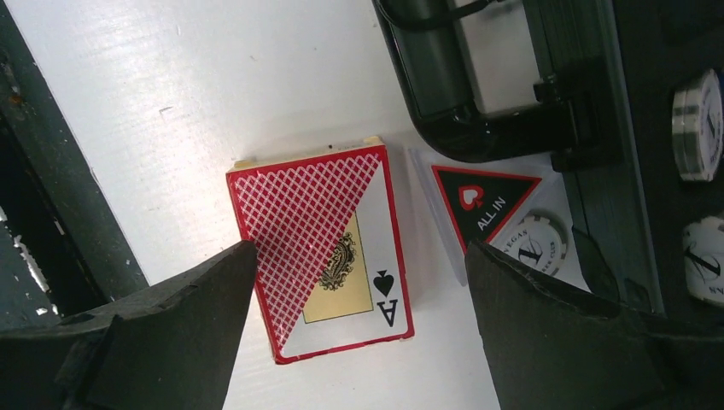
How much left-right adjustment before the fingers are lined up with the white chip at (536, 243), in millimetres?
right by 87 millimetres
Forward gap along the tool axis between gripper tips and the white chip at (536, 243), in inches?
0.8 inches
